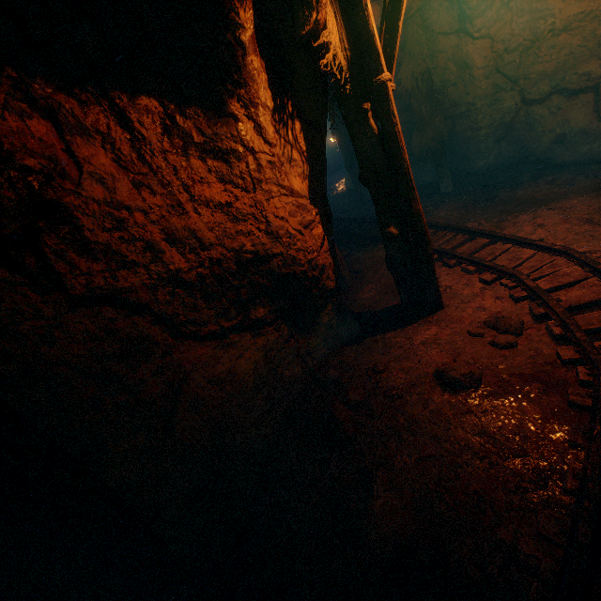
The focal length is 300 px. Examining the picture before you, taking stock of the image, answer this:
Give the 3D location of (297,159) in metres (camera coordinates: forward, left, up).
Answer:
(3.21, 0.04, 1.51)

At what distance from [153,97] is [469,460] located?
401cm

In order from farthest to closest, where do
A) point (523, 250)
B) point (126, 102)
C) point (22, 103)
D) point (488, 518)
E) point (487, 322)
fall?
point (523, 250) → point (487, 322) → point (488, 518) → point (126, 102) → point (22, 103)

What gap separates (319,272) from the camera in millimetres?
3754

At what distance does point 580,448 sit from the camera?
7.91 feet

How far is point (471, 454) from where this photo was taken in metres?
2.73

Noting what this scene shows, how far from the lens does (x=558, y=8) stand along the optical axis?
4.98 meters

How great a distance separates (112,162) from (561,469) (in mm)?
4164

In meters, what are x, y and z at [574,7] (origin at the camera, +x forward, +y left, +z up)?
(4.88, -4.45, 4.77)

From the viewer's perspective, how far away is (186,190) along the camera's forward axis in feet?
8.39

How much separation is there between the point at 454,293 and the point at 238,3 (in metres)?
4.13

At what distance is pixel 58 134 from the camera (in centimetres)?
198

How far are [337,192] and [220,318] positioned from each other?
1007 centimetres

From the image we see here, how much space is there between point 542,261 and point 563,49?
4236 millimetres

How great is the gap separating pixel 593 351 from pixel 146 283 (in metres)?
4.11

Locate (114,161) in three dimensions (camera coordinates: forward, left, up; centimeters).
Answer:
(220, 136, 101)

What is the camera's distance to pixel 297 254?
3369 mm

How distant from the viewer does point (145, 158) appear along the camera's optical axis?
2.34 meters

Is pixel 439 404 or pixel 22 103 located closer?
pixel 22 103

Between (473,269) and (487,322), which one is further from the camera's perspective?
(473,269)

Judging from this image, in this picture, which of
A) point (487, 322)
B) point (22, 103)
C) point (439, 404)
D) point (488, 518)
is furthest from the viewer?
point (487, 322)

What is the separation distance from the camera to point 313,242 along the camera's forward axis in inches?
139

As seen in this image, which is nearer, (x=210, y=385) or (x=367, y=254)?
(x=210, y=385)
